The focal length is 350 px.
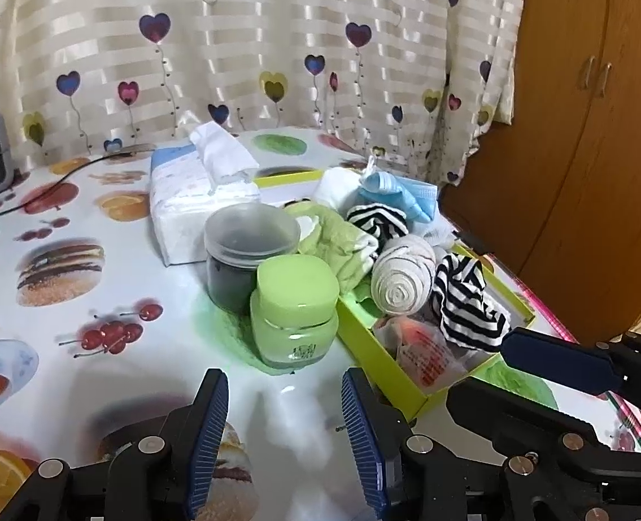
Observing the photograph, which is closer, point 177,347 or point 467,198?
point 177,347

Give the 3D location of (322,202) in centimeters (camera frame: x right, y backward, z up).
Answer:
(0.3, -33.8, 5.7)

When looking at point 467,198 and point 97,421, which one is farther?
point 467,198

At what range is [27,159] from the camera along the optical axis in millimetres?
474

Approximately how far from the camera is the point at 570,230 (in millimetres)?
796

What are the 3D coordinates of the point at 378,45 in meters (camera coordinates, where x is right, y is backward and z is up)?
(0.157, -0.741, 0.535)

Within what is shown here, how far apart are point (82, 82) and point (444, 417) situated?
0.714m

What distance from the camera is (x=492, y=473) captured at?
0.067 meters

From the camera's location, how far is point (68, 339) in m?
0.204

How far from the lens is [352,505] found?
0.516 feet

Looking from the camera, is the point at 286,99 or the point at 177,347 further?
the point at 286,99

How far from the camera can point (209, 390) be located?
0.097m

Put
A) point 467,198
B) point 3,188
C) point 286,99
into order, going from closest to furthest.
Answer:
1. point 3,188
2. point 286,99
3. point 467,198

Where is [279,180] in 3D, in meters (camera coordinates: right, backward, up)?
(-0.044, -0.383, 0.090)

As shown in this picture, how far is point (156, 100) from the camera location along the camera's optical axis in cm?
59.2

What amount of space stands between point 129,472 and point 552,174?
3.542 ft

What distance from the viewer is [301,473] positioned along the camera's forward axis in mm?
169

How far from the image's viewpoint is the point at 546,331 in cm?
29.8

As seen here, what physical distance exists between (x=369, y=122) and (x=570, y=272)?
27.80 inches

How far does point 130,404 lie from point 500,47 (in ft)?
3.646

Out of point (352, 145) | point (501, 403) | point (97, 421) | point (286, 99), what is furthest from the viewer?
point (352, 145)

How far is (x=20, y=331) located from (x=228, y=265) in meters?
0.185

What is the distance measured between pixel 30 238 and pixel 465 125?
104.8cm
